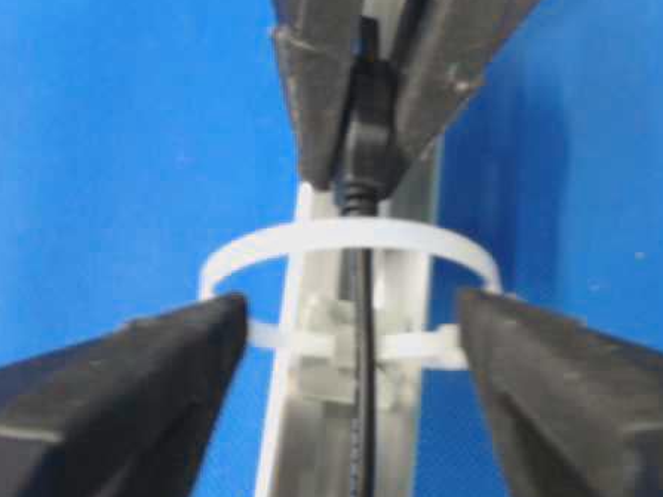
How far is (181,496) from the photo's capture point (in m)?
0.127

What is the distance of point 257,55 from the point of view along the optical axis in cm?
26.0

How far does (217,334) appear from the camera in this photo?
13.2 centimetres

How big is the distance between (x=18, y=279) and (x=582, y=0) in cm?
16.9

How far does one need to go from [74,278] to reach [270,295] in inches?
1.85

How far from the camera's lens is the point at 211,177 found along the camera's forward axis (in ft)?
0.804

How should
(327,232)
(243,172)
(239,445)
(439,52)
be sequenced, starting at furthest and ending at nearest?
(243,172)
(239,445)
(327,232)
(439,52)

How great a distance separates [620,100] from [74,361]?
19.4cm

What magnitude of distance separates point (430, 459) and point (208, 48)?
0.123 m

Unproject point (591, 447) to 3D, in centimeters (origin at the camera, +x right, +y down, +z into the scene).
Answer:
(2.5, 1.9, 9.2)

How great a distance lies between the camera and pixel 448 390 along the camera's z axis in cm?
22.5

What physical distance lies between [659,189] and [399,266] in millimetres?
111

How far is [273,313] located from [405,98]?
95mm

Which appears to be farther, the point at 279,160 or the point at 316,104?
the point at 279,160

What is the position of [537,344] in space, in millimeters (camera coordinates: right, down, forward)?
(24, 11, 113)

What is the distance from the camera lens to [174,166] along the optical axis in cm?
24.6

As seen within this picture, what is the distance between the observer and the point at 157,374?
0.348 feet

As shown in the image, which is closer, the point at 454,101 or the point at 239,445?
the point at 454,101

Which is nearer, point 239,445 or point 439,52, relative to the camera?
point 439,52

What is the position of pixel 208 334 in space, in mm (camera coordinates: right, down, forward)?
(-16, 11, 128)

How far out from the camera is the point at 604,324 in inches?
9.14

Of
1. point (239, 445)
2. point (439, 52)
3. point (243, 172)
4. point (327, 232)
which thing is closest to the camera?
point (439, 52)

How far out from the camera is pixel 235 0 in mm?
267
